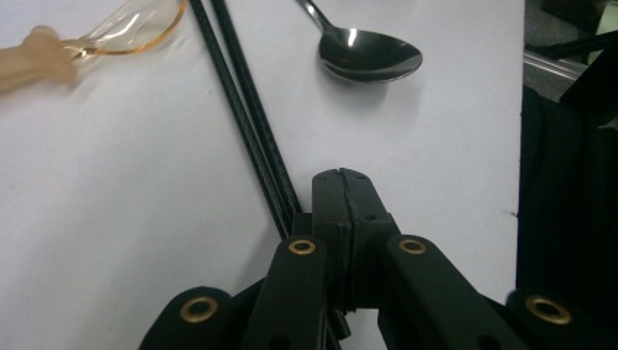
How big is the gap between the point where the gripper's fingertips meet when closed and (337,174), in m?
0.010

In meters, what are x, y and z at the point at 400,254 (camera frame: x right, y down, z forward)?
(0.019, 0.017, 0.067)

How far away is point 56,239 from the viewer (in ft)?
0.324

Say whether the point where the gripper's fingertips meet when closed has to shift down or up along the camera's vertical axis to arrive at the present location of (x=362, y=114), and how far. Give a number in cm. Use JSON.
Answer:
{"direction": "up", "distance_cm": 3.3}

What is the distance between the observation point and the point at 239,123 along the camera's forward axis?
0.123 metres

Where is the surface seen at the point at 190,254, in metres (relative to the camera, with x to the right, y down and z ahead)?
(-0.038, 0.026, 0.102)

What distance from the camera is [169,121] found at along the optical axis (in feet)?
0.397

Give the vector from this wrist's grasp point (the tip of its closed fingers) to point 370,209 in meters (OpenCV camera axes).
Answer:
(0.006, 0.001, -0.033)

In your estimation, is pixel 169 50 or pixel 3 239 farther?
pixel 169 50

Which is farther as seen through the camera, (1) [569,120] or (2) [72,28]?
(1) [569,120]

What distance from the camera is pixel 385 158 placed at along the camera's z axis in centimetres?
12.6

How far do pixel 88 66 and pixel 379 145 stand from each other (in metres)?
0.122

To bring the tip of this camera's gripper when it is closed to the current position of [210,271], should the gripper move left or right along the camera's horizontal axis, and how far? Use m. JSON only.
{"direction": "left", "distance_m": 0.041}

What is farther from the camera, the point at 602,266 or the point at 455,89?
the point at 602,266

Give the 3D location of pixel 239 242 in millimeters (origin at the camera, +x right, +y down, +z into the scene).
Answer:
(-23, 23, 106)

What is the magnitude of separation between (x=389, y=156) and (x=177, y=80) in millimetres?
92

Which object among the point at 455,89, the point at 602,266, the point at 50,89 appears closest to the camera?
the point at 50,89

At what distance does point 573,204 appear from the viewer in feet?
0.724

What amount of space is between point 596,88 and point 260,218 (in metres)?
0.404

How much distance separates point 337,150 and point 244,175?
37 millimetres

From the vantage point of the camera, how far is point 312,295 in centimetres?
5.6

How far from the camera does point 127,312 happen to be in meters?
0.093

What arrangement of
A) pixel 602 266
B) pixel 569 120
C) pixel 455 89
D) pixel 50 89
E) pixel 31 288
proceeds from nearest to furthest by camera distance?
pixel 31 288 < pixel 50 89 < pixel 455 89 < pixel 602 266 < pixel 569 120

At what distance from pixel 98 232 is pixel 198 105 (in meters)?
0.057

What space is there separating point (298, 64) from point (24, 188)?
11.1 cm

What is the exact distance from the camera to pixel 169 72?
0.130 metres

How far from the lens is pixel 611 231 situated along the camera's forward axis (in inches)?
8.16
